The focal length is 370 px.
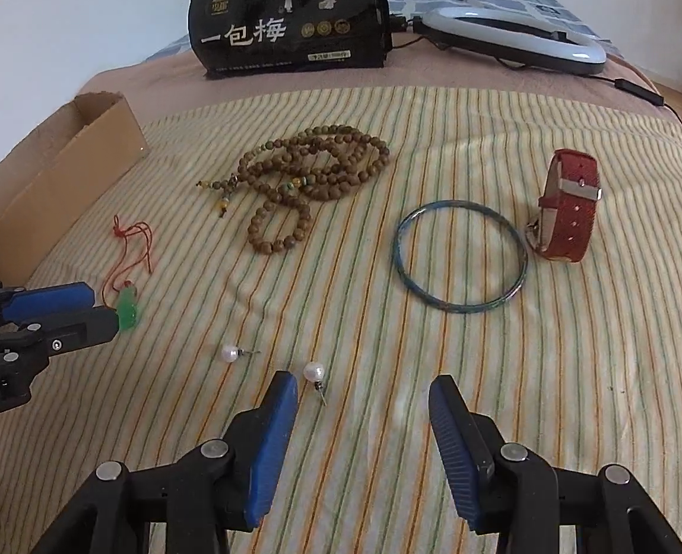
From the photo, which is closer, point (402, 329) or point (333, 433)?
point (333, 433)

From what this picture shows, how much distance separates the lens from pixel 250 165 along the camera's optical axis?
0.25 m

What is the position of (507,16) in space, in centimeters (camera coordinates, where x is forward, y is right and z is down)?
(42.4, 25.6, -41.5)

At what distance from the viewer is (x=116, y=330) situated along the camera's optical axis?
6.28 inches

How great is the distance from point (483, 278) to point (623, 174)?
153 mm

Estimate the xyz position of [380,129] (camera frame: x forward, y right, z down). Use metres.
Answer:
(0.252, 0.028, -0.108)

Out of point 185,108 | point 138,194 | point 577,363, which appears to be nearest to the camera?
point 577,363

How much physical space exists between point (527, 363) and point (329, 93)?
0.27 metres

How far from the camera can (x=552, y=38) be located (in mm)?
338

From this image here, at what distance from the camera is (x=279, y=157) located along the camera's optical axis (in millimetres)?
236

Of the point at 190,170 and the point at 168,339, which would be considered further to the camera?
the point at 190,170

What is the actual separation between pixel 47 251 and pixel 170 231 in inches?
5.47

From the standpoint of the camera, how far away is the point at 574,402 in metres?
0.12

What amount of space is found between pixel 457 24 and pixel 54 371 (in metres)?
0.49

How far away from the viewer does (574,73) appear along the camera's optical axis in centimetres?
30.2

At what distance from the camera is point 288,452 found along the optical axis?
0.435 feet

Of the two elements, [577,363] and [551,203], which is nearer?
[577,363]

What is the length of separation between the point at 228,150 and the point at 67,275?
158mm

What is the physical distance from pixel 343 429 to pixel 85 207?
0.930 feet

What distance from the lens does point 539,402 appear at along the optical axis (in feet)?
0.42

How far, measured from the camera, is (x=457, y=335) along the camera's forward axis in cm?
15.2

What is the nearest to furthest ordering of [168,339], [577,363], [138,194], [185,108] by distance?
[577,363] < [168,339] < [138,194] < [185,108]

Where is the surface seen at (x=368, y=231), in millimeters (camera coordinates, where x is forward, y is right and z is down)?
(193, 14, -24)
